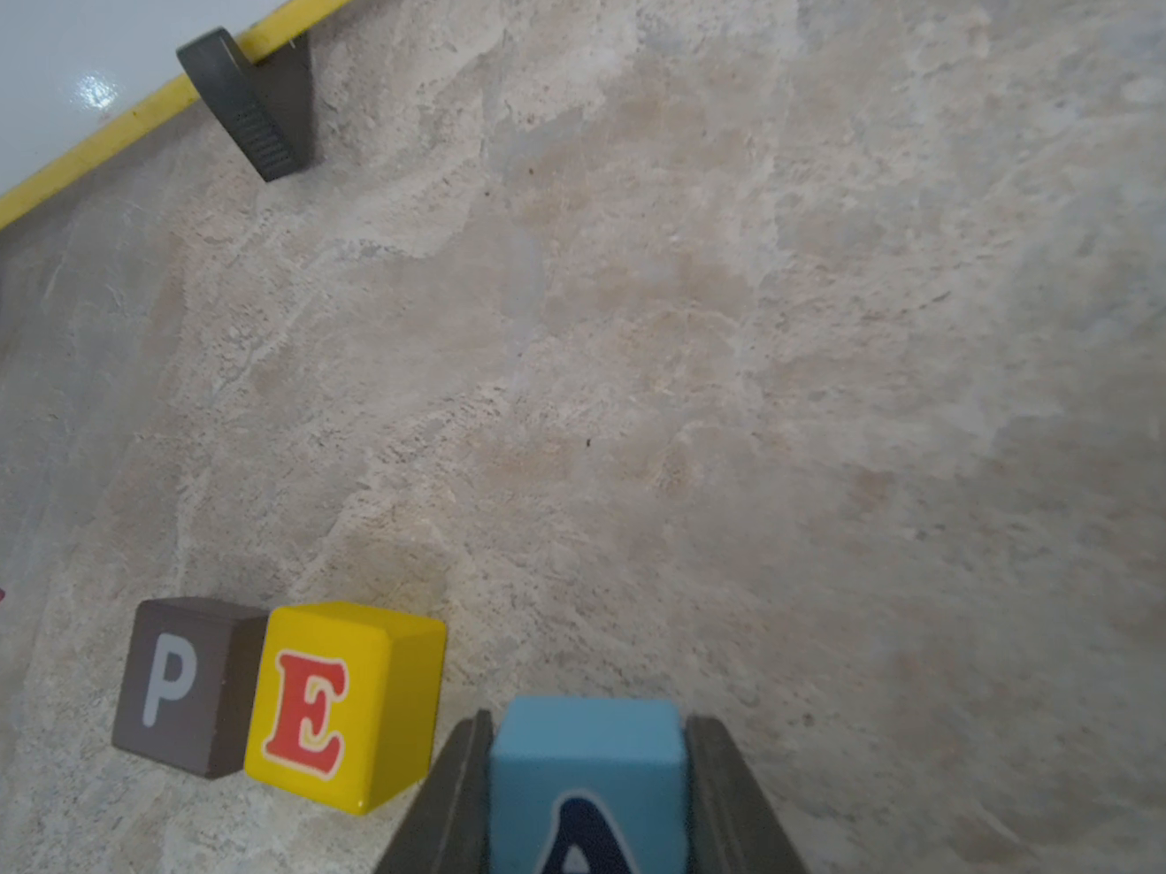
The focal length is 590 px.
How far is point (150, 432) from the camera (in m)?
0.173
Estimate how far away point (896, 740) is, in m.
0.097
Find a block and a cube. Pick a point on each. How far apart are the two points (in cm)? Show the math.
Block: pixel (352, 663), depth ≈ 11.1 cm
Cube: pixel (193, 663), depth ≈ 13.0 cm
Difference in the image plane ≈ 4.3 cm
Depth difference = 13.0 - 11.1 = 1.9 cm
Straight-line distance = sqrt(difference in the image plane^2 + depth difference^2) = sqrt(4.3^2 + 1.9^2) = 4.7 cm
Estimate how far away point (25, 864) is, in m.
0.159
